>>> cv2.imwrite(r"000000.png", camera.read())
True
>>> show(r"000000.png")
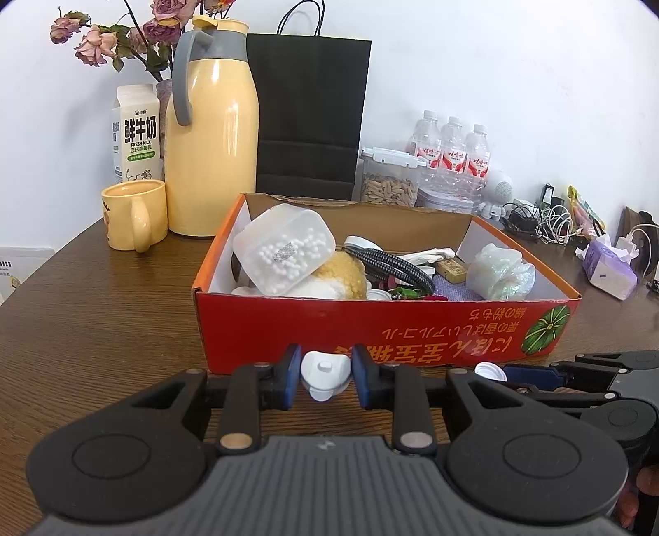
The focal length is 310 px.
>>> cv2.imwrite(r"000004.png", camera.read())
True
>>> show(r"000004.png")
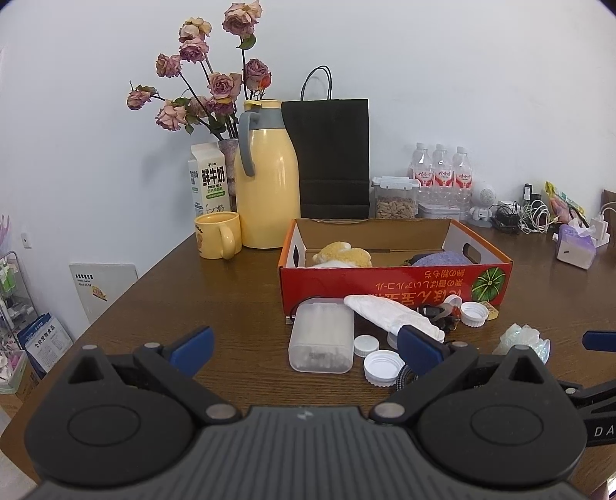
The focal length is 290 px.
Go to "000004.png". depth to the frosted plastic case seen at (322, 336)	27.2 cm
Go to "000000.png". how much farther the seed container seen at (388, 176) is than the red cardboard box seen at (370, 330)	32.1 cm
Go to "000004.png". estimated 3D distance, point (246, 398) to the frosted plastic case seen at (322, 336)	9.6 cm
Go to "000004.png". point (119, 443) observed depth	3.9 cm
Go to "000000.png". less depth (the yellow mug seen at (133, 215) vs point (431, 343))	point (431, 343)
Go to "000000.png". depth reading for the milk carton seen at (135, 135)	39.1 cm
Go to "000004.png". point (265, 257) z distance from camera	55.9 cm
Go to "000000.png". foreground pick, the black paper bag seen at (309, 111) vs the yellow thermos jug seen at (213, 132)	the yellow thermos jug
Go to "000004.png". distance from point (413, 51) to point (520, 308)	72.3 cm
